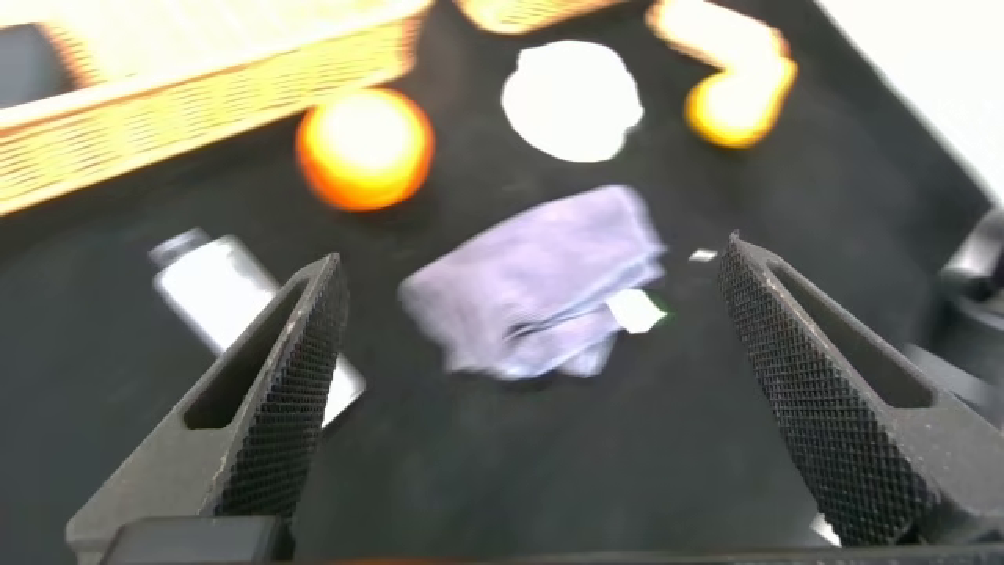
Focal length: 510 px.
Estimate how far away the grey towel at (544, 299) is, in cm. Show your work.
Actual size ≈ 11.7 cm
Edge pixels: (508, 221), (580, 376)
Apparent size = √((580 - 508)² + (376 - 221)²) = 171 px
Distance from the camera = focal length × actual size / apparent size = 510 × 11.7 / 171 = 34.9 cm
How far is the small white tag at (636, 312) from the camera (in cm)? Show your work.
Actual size ≈ 3.3 cm
Edge pixels: (617, 293), (650, 327)
Apparent size = √((650 - 617)² + (327 - 293)²) = 47 px
Distance from the camera = focal length × actual size / apparent size = 510 × 3.3 / 47 = 35.8 cm
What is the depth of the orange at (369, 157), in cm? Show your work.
Actual size ≈ 7.0 cm
Edge pixels: (348, 92), (385, 205)
Apparent size = √((385 - 348)² + (205 - 92)²) = 119 px
Distance from the camera = focal length × actual size / apparent size = 510 × 7.0 / 119 = 30.0 cm
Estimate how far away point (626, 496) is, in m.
0.327
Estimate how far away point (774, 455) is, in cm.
38.0
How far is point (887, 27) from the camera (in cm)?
67.8
